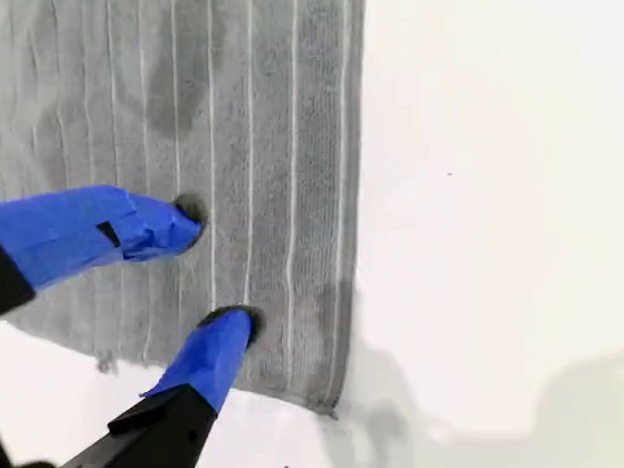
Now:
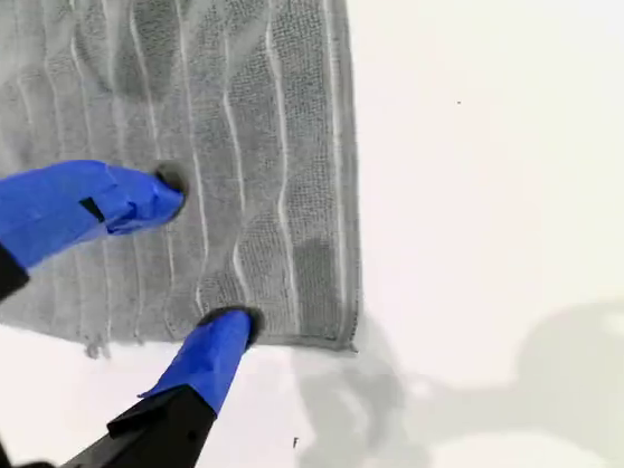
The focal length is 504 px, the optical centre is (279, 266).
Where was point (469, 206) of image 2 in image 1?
[454, 271]
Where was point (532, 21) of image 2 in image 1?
[521, 114]
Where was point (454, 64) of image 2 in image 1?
[449, 144]
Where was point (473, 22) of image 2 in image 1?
[468, 109]
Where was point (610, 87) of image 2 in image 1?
[585, 179]
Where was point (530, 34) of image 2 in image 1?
[518, 125]
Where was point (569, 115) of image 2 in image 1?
[548, 200]
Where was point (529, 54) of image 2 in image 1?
[516, 142]
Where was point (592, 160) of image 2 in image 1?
[566, 243]
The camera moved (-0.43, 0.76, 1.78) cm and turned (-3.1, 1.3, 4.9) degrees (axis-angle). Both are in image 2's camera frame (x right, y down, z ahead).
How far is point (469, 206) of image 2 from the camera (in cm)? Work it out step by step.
Same point in image 1: (454, 271)
Lens distortion: small
Corrected for the turn = (454, 271) rotated by (3.1, -1.3, -4.9) degrees = (440, 229)
Disparity in x = 440 - 469 = -29 px
Pixels from centre = 440 - 279 = 161 px
Depth = (focal length · move right - pixels from centre · move ahead) / disparity = (504 · (-0.43) - 161 · 1.78) / (-29) = (-216.72 - 286.58) / (-29) = -503.3 / (-29) = 17.4 cm
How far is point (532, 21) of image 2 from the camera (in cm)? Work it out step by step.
Same point in image 1: (521, 114)
Lens distortion: small
Corrected for the turn = (521, 114) rotated by (3.1, -1.3, -4.9) degrees = (496, 66)
Disparity in y = 66 - 21 = 45 px
Pixels from centre = 66 - 266 = -200 px
Depth = (focal length · move down - pixels from centre · move ahead) / disparity = (504 · 0.76 - (-200) · 1.78) / 45 = (383.04 - (-356)) / 45 = 739.04 / 45 = 16.4 cm
